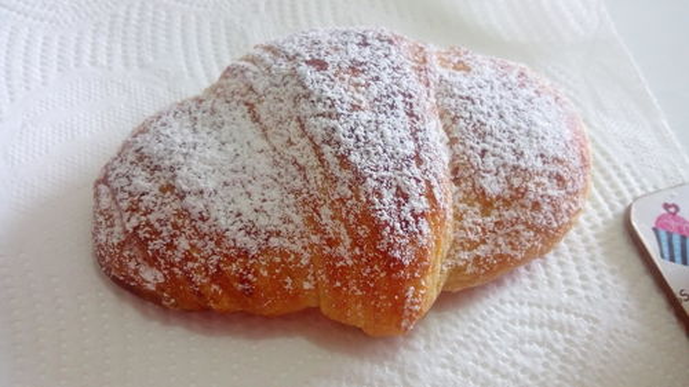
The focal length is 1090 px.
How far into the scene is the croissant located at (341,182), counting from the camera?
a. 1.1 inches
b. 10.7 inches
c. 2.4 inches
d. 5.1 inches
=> b
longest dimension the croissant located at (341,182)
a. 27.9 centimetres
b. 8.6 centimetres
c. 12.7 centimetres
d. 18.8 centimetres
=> c
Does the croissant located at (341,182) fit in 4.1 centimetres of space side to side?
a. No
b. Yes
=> a
